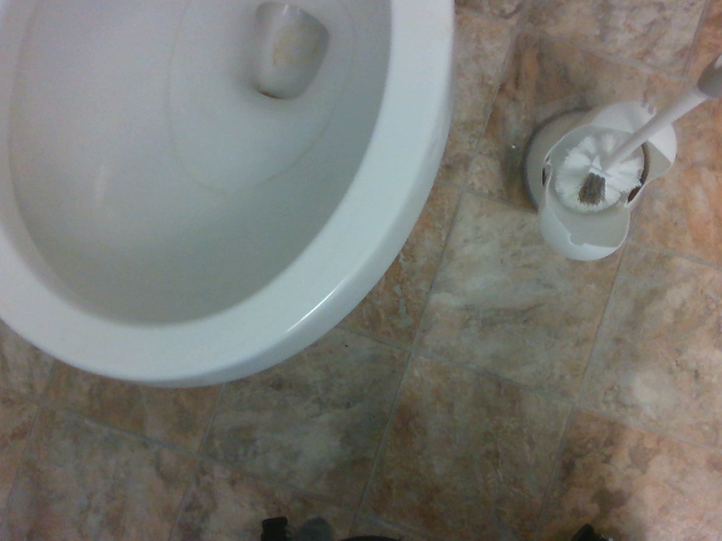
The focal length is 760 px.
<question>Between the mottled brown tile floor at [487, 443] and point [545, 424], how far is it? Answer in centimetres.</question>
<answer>~6.9 cm</answer>
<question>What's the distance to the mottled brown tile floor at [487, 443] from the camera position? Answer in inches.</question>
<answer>Approximately 34.6 in.</answer>
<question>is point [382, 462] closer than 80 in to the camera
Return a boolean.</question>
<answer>true</answer>
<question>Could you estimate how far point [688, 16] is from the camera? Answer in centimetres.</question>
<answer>88.0 cm from the camera.</answer>
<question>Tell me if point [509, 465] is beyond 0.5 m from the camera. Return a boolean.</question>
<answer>true</answer>
